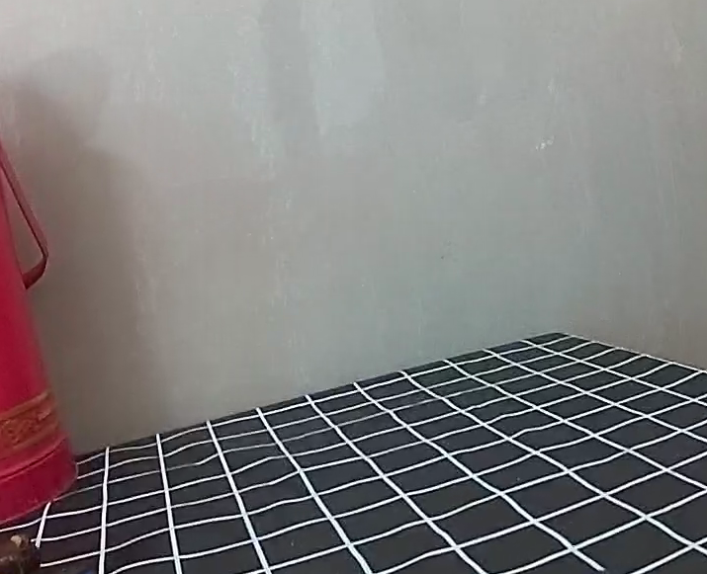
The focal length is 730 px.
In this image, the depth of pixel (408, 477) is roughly 0.437m.
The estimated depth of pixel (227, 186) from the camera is 0.648m.
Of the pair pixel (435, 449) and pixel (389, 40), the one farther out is pixel (389, 40).
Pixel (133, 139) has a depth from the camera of 0.621m.
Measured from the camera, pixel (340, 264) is 0.681m away.
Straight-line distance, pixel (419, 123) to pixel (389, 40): 0.087m.
